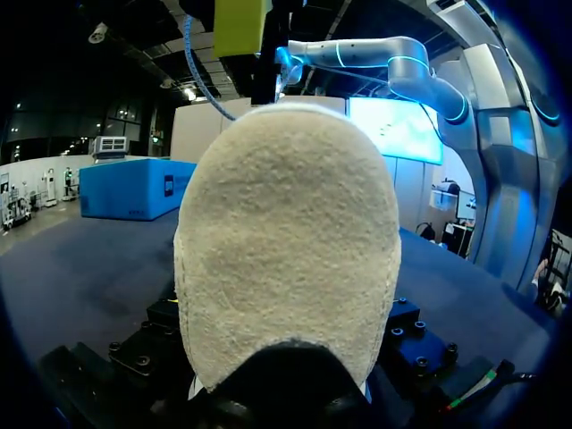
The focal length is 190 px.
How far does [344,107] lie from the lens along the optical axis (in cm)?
186.0

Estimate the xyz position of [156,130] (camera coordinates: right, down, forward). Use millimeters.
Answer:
(-4020, -2792, 4464)

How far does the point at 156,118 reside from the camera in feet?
14.27

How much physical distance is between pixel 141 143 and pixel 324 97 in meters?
5.49

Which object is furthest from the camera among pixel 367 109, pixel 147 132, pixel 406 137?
pixel 147 132

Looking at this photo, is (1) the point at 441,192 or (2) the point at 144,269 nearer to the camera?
(2) the point at 144,269

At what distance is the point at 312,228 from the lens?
0.04m

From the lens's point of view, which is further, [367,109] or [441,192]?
[441,192]

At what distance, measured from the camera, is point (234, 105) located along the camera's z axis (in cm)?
212.1

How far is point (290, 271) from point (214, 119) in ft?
8.95

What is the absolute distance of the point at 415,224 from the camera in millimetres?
2127

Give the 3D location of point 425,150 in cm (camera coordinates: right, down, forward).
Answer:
(140.5, -67.8, 140.4)

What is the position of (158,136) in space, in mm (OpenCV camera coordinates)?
(-3951, -2587, 4551)

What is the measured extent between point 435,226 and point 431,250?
2789 mm

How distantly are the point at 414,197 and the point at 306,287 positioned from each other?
105.68 inches

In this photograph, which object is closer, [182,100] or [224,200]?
[224,200]

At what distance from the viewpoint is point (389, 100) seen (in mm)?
1481

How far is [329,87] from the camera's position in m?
4.15

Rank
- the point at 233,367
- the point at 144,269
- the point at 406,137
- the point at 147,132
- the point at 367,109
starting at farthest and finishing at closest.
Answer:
the point at 147,132, the point at 367,109, the point at 406,137, the point at 144,269, the point at 233,367

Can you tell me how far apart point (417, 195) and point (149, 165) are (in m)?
2.69

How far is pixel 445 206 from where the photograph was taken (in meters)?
2.06

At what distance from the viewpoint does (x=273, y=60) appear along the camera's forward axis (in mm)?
129

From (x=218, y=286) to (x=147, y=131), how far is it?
21.596 ft
